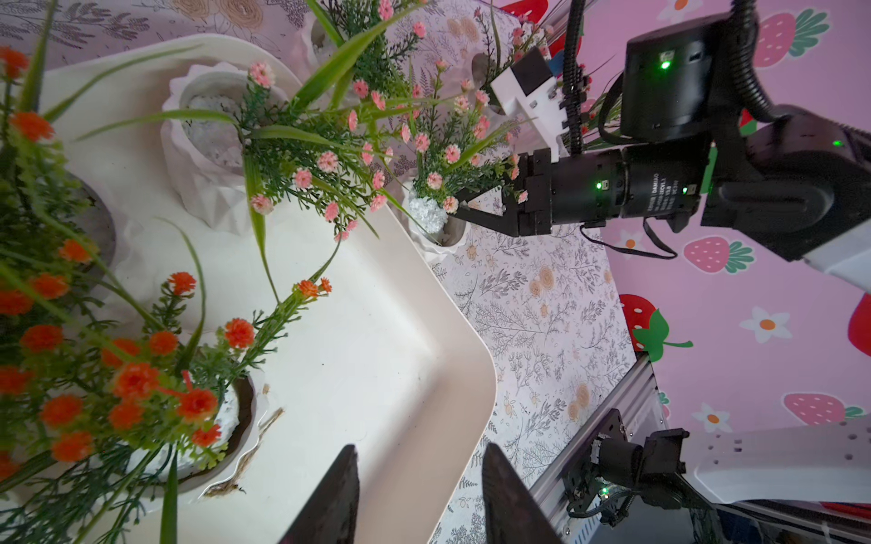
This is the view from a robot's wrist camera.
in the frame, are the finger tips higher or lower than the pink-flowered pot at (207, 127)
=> lower
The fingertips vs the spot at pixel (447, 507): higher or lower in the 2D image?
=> higher
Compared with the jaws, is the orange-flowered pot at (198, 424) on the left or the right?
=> left
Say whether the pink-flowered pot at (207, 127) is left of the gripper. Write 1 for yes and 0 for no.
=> 1
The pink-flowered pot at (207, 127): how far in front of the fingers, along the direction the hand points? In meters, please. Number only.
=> 0.154
